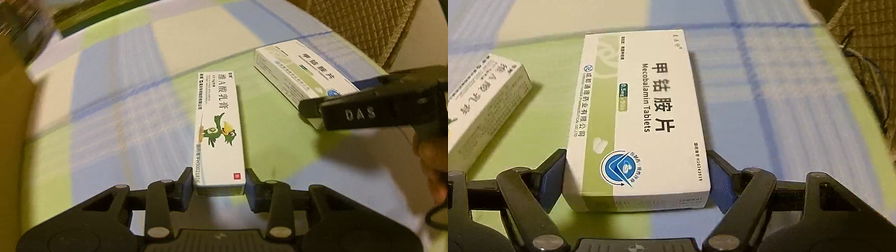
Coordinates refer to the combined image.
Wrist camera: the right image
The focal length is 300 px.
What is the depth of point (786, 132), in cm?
17.4
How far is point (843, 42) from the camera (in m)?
0.555
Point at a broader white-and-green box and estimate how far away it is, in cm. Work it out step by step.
Position in the image: (639, 120)
Edge pixels: (571, 125), (700, 118)
Size in the image = √((700 − 571)² + (125 − 118)²) = 129 px
True size ≈ 6.3 cm
Depth = focal length × true size ÷ size in the image = 300 × 6.3 ÷ 129 = 14.7 cm
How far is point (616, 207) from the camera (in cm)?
12.9
